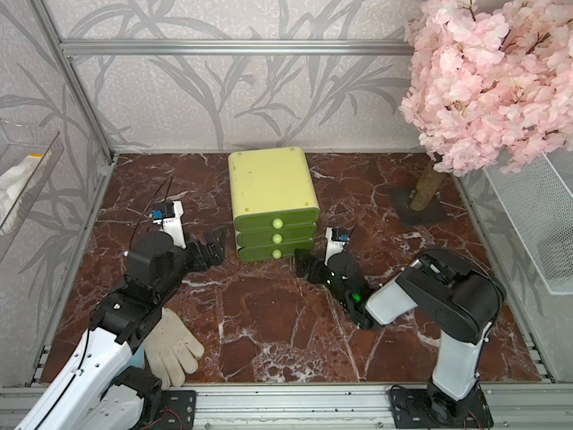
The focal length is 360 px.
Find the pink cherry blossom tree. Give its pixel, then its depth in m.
(497, 80), 0.680 m
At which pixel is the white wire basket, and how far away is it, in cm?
(568, 213), 65.4 cm
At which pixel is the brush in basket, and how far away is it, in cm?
(568, 255), 87.1 cm
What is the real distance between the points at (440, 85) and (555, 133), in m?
0.291
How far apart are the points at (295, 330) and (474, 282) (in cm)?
45.4
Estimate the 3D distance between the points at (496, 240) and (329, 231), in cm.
55.7
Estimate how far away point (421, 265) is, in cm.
58.7
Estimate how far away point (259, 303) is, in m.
0.904
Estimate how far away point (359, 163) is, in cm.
120.9
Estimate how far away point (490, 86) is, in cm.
69.2
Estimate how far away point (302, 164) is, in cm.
90.9
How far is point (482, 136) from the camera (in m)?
0.717
